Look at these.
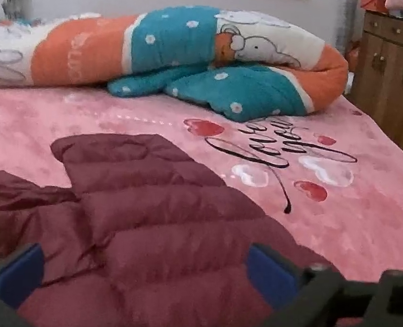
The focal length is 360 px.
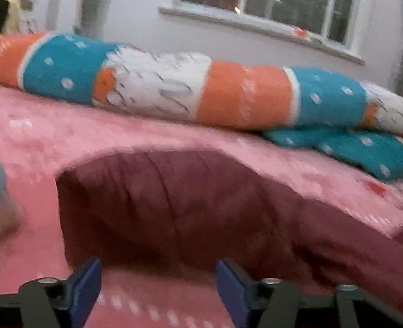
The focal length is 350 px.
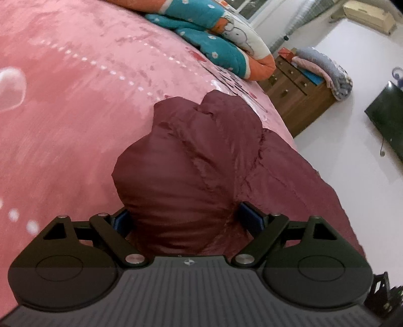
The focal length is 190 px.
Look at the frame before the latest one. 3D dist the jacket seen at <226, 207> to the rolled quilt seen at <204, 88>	57 centimetres
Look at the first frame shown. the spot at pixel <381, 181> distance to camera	55 centimetres
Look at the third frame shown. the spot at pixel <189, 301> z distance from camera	4 centimetres
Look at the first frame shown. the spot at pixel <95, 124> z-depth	60 centimetres
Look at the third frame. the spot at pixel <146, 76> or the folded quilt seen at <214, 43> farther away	the folded quilt seen at <214, 43>
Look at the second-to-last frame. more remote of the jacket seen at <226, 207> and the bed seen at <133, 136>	the bed
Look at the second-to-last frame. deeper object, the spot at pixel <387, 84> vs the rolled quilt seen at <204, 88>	the spot at pixel <387, 84>
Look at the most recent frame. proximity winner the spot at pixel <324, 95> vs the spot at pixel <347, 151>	the spot at pixel <347, 151>
